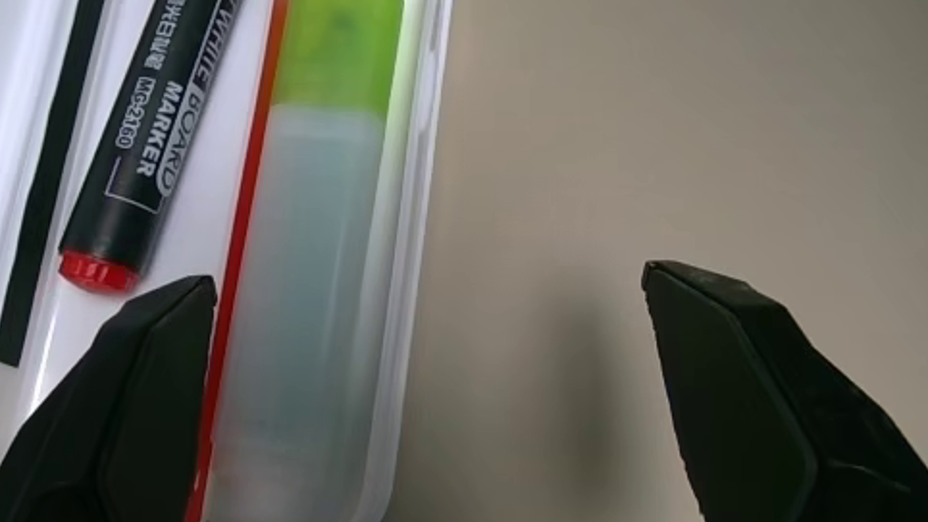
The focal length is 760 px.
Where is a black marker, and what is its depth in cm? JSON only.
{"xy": [116, 218], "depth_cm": 16.1}
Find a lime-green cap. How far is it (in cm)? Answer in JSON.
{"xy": [343, 16], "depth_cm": 17.1}
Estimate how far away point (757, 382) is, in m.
0.086
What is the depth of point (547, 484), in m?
0.153
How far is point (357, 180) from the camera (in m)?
0.163
